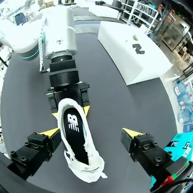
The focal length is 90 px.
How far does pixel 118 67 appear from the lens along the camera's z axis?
37.8cm

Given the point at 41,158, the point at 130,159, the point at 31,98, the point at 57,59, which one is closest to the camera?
the point at 41,158

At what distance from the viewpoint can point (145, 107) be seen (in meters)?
0.344

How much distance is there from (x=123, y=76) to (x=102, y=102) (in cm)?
16.1

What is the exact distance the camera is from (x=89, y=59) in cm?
38.9

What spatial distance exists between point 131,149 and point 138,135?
1.9cm

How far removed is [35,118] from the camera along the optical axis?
0.845ft

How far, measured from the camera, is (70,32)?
172 mm

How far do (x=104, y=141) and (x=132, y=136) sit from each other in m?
0.222

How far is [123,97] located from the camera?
1.127 feet

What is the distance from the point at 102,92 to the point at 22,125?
1.213 feet

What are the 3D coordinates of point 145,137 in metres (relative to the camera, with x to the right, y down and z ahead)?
(0.052, 0.042, 0.069)

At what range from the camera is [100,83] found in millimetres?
350

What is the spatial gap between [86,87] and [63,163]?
0.285 meters

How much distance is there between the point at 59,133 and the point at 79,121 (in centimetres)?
15.0

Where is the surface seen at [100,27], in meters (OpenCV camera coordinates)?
(0.034, -0.403, 0.368)

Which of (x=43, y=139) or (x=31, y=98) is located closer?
(x=43, y=139)

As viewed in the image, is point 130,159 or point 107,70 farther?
point 107,70

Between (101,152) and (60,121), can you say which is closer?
(60,121)

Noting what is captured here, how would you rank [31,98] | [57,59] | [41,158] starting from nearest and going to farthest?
[41,158], [57,59], [31,98]

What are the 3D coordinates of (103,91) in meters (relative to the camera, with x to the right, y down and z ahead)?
(0.028, -0.020, 0.338)

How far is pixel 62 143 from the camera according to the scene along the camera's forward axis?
24.5 cm

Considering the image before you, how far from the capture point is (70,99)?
196mm
